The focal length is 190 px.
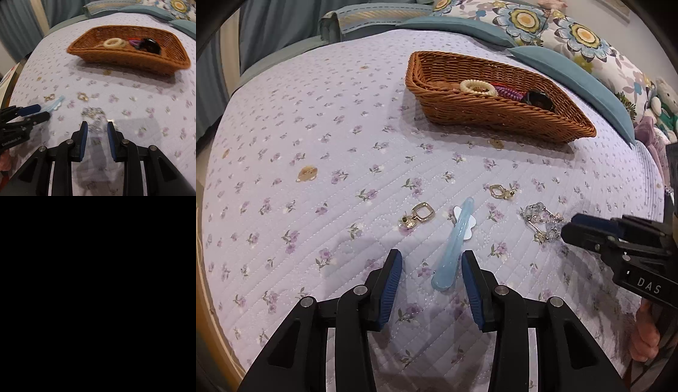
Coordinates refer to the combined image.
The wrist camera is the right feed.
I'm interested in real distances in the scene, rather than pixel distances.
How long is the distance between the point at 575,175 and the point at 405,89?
29.9 centimetres

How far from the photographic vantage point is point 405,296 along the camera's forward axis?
0.361 feet

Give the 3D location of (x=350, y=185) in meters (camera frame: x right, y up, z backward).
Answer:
(-0.071, 0.018, -0.149)

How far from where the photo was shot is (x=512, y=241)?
144mm

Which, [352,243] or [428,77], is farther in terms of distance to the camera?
[428,77]

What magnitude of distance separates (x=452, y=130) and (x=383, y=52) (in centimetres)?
44.0

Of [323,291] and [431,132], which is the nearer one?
[323,291]

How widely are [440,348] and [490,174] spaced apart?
6.40 inches

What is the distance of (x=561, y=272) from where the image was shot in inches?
5.13

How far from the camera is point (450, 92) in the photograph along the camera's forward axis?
15.7 cm

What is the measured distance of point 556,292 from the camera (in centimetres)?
12.0

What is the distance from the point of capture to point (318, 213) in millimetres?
129

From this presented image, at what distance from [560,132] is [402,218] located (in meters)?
0.25

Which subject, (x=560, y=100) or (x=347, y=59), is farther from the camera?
(x=347, y=59)

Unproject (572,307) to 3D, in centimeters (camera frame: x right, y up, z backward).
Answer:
(12.4, -8.9, -11.1)

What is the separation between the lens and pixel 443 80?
280 millimetres

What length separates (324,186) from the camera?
0.471 ft
